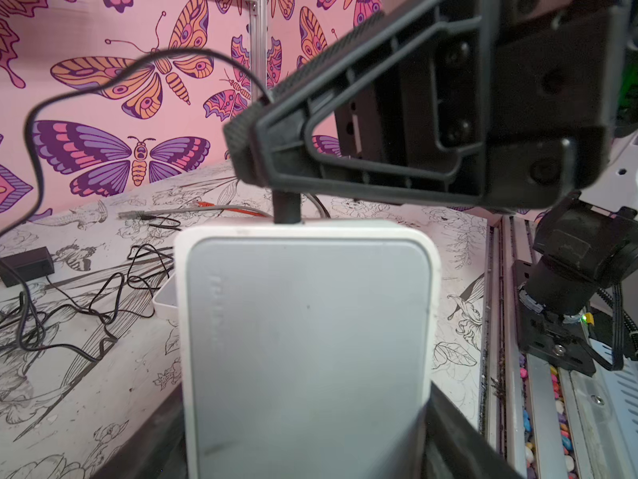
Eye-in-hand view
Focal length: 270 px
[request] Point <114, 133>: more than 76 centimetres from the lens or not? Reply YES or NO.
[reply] NO
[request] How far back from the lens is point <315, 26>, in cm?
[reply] 68.5 centimetres
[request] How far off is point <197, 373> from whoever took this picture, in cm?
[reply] 6.7 centimetres
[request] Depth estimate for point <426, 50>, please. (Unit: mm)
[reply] 81 millimetres
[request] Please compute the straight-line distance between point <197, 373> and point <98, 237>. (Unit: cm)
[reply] 50.0 centimetres
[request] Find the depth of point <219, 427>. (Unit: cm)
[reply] 7.0 centimetres
